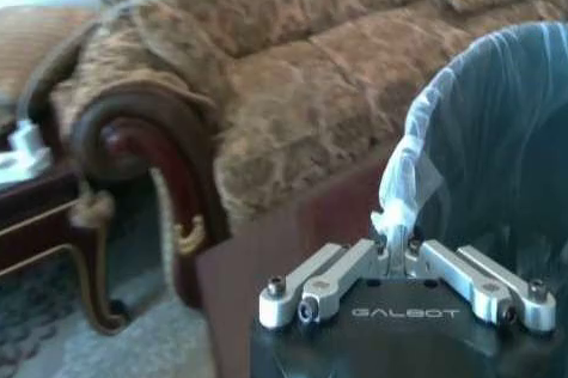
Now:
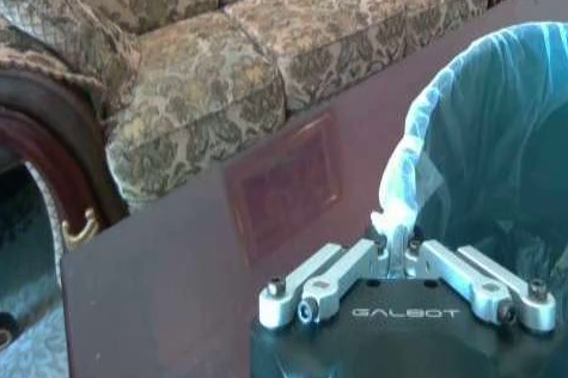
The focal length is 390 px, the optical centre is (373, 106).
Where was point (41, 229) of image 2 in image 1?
[151, 229]
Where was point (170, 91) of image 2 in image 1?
[270, 114]
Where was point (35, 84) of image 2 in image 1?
[166, 101]
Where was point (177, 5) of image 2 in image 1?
[271, 34]
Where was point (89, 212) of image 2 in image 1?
[197, 218]
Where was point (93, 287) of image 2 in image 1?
[226, 289]
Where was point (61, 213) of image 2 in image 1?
[175, 217]
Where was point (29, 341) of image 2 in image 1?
[139, 329]
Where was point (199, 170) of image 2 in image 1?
[291, 189]
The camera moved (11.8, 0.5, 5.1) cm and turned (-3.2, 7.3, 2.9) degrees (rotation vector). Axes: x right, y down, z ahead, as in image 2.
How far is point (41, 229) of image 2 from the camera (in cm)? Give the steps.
In image 1: (151, 229)
Lens distortion: small, but non-square pixels can throw off triangulation
Estimated depth ≈ 143.8 cm
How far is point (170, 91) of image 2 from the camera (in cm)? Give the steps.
In image 1: (270, 114)
Lens distortion: small
Without the rotation = (270, 114) rotated by (3.2, -7.3, -2.9) degrees = (215, 99)
Disparity in x = 215 − 170 = 45 px
Pixels from centre = 215 − 373 = -158 px
Depth = (focal length × move right − pixels from centre × move ahead) / disparity = (390 × 11.8 − (-158) × 5.1) / 45 = (4602 − (-805.8)) / 45 = 5407.8 / 45 = 120.2 cm
